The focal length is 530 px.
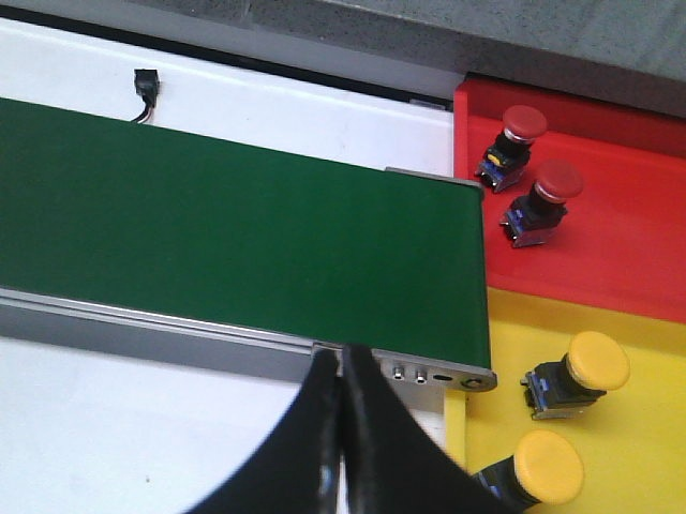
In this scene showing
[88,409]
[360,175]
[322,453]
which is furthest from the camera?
[360,175]

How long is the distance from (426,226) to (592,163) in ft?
0.866

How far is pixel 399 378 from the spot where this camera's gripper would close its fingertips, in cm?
21.0

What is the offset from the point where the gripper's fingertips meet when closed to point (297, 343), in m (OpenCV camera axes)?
(-0.028, 0.027, 0.198)

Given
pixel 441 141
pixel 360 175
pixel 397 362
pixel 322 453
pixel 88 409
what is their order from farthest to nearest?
pixel 441 141 → pixel 360 175 → pixel 88 409 → pixel 397 362 → pixel 322 453

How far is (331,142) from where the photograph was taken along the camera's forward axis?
0.511 m

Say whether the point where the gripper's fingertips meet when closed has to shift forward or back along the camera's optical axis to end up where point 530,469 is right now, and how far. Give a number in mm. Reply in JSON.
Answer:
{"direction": "forward", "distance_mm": 163}

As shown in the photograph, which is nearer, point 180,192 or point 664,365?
point 180,192

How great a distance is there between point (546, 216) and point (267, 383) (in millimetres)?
256

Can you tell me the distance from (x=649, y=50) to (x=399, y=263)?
1.177ft

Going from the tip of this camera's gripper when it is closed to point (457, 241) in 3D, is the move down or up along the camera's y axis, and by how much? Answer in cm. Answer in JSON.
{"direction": "up", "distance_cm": 3.4}

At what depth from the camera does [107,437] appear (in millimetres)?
330

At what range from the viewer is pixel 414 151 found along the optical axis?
521 mm

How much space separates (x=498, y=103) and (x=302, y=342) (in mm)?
356

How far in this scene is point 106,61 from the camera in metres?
0.529

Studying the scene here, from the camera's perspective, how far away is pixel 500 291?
1.310ft

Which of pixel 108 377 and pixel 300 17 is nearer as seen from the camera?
pixel 108 377

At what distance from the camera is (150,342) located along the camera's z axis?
13.19 inches

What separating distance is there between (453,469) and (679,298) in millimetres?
468

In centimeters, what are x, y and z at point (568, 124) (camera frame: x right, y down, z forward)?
(23.7, -12.4, 54.9)

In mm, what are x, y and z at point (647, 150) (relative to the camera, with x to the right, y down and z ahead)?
(325, -99, 561)

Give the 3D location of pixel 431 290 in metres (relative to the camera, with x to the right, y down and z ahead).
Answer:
(0.060, 0.030, 0.346)

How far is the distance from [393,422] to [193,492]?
0.930 ft

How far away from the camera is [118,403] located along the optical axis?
34.3 cm

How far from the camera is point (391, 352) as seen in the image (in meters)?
0.315

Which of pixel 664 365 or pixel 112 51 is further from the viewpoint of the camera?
pixel 112 51

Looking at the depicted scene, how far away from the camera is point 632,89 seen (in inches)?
19.76
